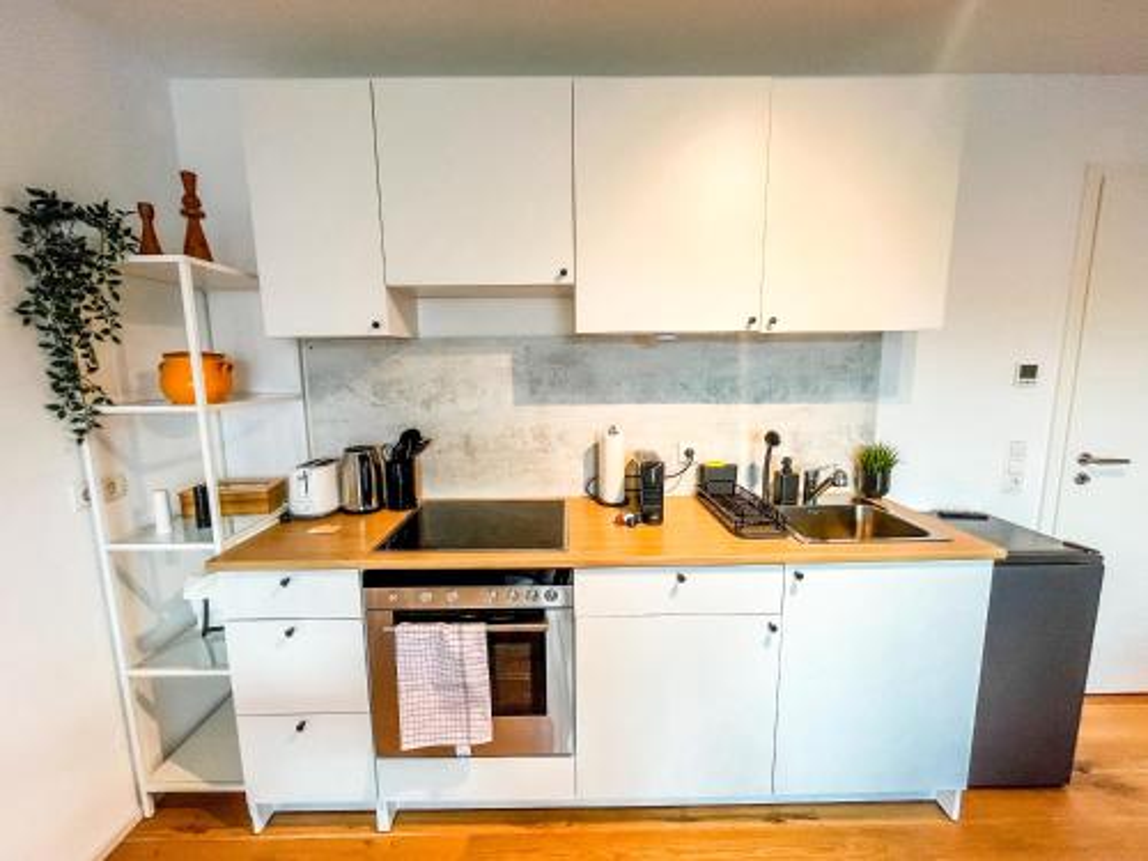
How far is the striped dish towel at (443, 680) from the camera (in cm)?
145.8
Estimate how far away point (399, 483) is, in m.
1.88
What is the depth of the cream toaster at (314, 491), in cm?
177.1
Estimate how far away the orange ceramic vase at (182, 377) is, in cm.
149.5
